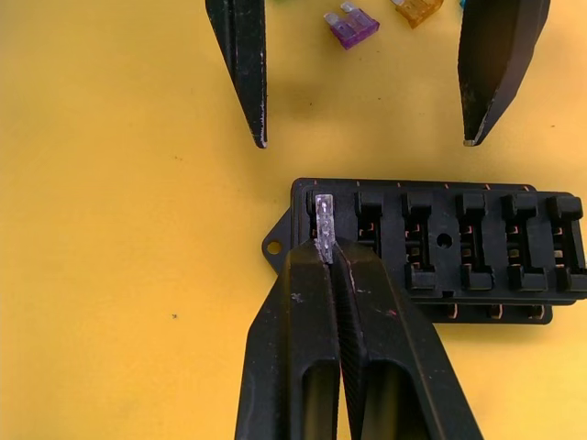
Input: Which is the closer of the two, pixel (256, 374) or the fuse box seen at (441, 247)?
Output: It's pixel (256, 374).
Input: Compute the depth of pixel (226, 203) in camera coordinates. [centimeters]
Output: Approximately 13.5 centimetres.
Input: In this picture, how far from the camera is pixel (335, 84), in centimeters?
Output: I'd estimate 15.2 centimetres.
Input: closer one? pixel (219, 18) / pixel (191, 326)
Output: Pixel (219, 18) is the nearer one.
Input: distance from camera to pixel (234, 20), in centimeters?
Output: Somewhere near 10.0 centimetres.
